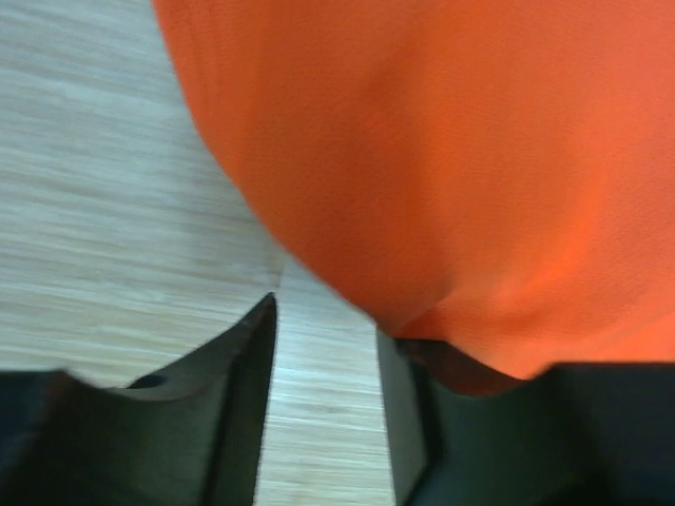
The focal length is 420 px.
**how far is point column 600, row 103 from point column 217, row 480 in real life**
13.1 cm

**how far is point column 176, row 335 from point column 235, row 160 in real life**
8.4 cm

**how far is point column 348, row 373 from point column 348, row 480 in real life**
9.2 cm

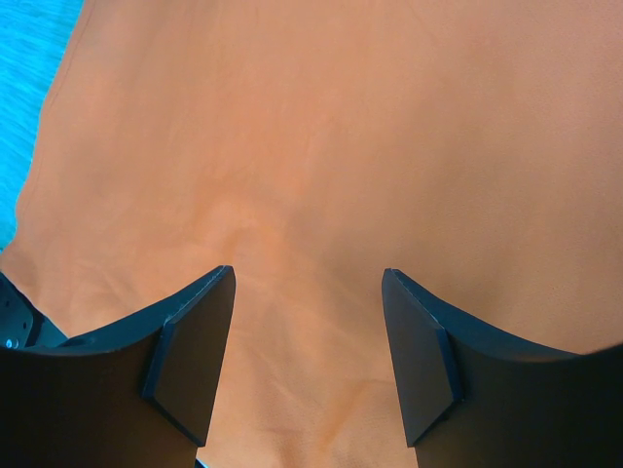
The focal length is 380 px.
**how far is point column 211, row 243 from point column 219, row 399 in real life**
10.1 cm

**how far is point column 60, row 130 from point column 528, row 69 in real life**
39.8 cm

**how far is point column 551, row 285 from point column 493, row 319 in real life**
2.8 cm

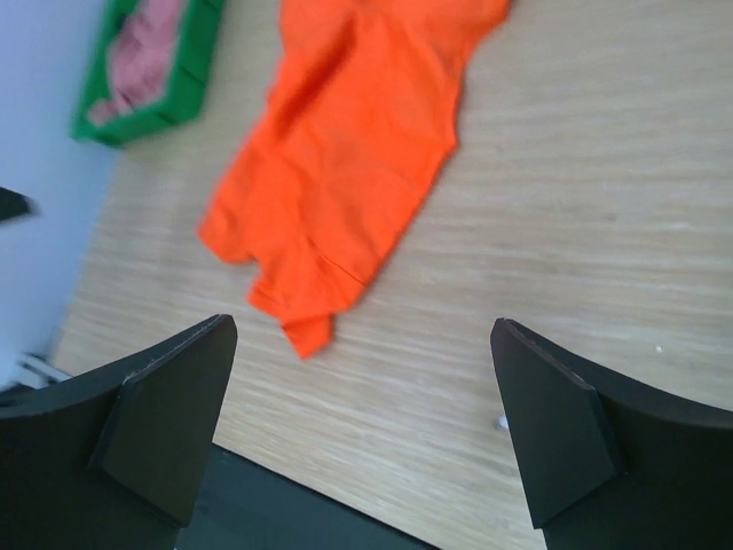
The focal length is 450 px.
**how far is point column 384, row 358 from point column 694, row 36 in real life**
31.9 cm

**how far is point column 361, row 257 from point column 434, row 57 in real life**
18.6 cm

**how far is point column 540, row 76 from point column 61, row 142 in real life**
72.7 cm

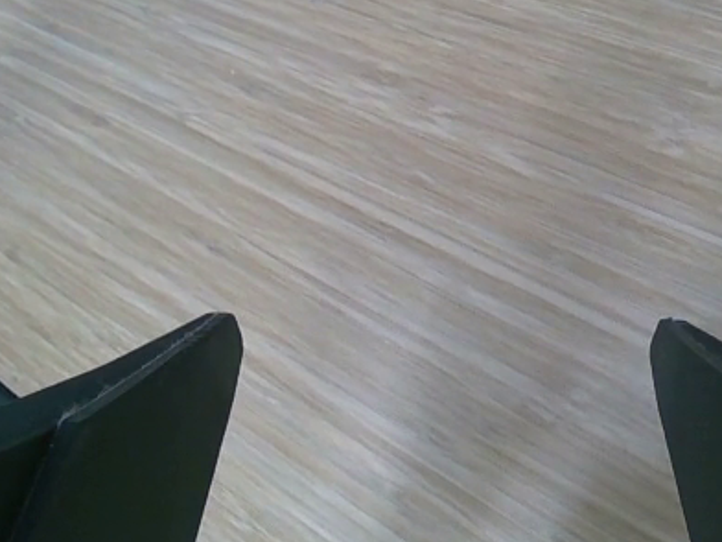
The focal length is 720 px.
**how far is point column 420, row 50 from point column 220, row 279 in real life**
11.1 cm

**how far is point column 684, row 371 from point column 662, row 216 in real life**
9.0 cm

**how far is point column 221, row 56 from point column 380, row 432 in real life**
16.6 cm

